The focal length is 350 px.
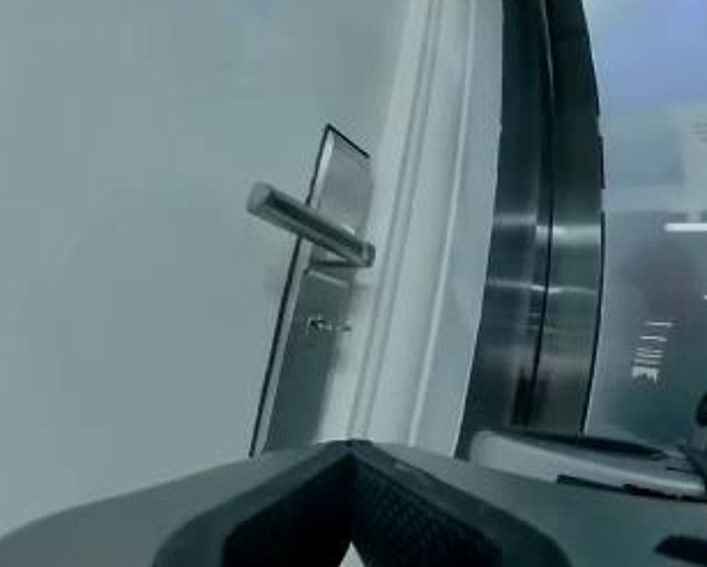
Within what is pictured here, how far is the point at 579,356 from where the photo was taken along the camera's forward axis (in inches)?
22.66

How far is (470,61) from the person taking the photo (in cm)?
47.3

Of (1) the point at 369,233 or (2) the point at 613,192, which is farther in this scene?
(2) the point at 613,192

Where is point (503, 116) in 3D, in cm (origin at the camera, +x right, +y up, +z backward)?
(30.7, 34.0, -64.1)

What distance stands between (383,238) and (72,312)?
0.296 m

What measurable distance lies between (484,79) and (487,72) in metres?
0.029

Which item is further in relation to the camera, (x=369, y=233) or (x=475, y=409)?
(x=475, y=409)

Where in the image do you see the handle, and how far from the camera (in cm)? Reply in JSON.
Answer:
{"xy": [307, 224], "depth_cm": 24.9}

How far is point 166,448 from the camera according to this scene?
0.236m

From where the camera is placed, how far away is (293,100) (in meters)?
0.308

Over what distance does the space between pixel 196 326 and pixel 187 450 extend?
0.339 ft

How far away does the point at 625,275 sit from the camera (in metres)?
0.563

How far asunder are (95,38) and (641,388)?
853mm

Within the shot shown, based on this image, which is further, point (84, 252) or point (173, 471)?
point (173, 471)

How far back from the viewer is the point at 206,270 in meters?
0.258

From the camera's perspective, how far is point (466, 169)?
0.516 meters

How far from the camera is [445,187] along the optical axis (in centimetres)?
43.1

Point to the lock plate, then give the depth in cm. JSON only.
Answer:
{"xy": [316, 293], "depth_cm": 33.1}

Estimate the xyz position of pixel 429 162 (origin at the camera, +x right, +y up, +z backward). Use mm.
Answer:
(95, 151, -416)
